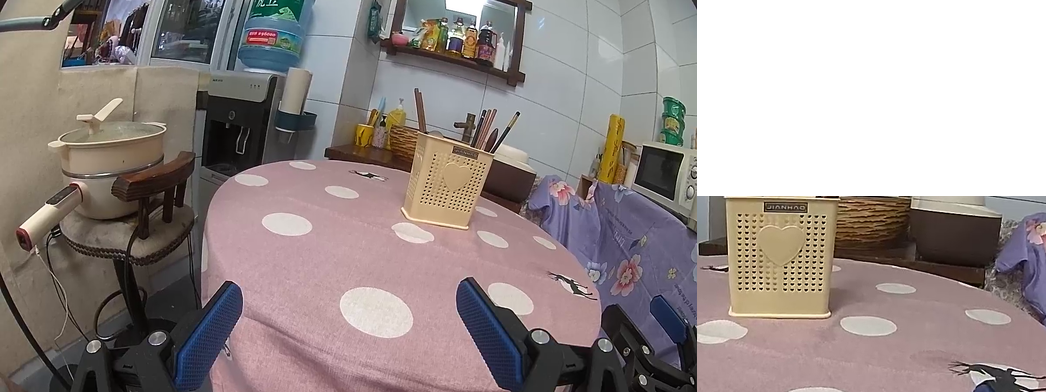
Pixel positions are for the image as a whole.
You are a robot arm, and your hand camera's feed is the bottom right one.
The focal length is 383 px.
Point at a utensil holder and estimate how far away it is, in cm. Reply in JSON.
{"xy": [779, 254], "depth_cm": 47.1}
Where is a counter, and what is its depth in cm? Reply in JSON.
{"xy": [753, 372], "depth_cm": 34.6}
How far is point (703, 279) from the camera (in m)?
0.66
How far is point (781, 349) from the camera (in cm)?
39.8
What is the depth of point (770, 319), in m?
0.48
